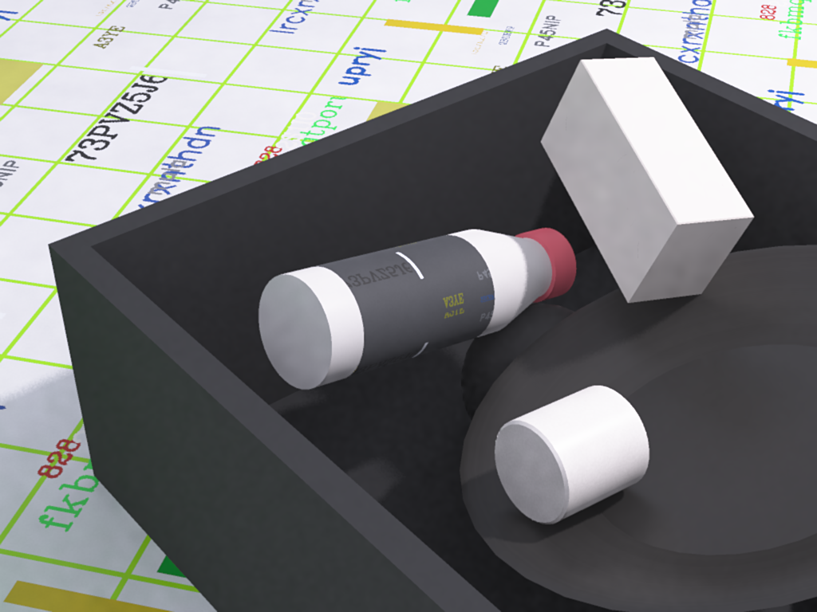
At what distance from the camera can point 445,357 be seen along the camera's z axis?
0.67 meters

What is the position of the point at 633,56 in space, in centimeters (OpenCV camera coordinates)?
(10.6, -11.8, 66.6)

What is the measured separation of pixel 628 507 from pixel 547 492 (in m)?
0.04

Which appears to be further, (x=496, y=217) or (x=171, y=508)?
(x=496, y=217)

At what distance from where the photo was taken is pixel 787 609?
0.54 metres

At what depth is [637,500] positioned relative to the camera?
499 millimetres

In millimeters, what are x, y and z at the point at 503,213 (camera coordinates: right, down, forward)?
(46, -45, 687)

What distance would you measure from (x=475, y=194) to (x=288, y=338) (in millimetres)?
176

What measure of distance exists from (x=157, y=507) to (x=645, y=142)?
0.783 ft

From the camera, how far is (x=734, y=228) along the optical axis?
1.769 ft

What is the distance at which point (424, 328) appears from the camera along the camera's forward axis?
533mm

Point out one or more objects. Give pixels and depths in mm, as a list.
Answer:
- cylinder (571,453): 471 mm

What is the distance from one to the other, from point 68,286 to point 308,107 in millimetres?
367

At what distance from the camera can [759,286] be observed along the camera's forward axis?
0.56m

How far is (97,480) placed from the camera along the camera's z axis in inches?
23.97

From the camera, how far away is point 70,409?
64.8 cm

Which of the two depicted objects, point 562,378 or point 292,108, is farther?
point 292,108

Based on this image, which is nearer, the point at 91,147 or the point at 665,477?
the point at 665,477
